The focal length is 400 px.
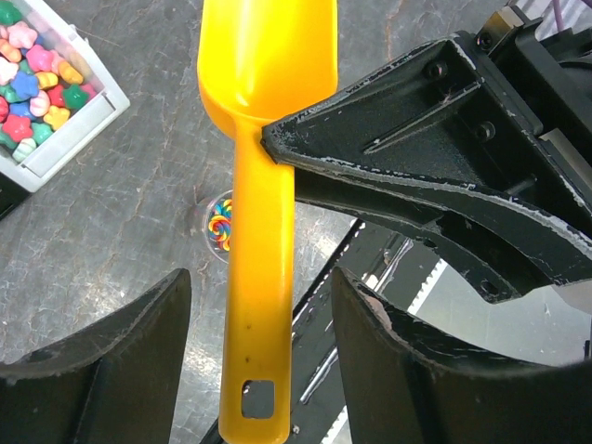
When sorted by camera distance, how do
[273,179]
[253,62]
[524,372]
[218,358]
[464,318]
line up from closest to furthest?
1. [524,372]
2. [273,179]
3. [253,62]
4. [218,358]
5. [464,318]

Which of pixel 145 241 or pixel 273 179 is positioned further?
pixel 145 241

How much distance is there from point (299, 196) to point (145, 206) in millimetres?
278

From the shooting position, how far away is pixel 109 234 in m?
0.383

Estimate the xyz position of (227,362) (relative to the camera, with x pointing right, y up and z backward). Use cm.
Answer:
(-2.2, -4.4, -12.5)

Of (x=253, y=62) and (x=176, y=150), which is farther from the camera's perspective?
(x=176, y=150)

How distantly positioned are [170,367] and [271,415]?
0.035 meters

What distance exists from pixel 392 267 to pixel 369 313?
0.407m

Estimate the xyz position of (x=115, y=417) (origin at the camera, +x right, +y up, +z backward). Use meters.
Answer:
(-0.032, -0.035, -0.069)

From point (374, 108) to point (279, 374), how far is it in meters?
0.102

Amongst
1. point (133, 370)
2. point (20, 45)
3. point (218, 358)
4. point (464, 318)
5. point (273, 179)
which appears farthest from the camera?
point (464, 318)

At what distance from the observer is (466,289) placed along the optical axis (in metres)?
0.534

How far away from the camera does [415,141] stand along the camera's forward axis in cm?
15.4

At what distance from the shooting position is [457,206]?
14.8 centimetres

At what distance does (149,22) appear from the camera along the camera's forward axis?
0.395 meters

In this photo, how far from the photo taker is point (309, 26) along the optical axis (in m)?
0.171

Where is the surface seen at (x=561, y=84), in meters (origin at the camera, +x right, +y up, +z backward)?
(0.091, 0.047, -0.145)

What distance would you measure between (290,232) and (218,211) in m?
0.278

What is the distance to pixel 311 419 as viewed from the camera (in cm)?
45.6

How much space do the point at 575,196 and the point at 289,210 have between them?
94 millimetres

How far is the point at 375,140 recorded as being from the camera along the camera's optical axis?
0.150 m

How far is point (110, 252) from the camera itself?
1.259ft

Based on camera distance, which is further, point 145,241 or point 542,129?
point 145,241
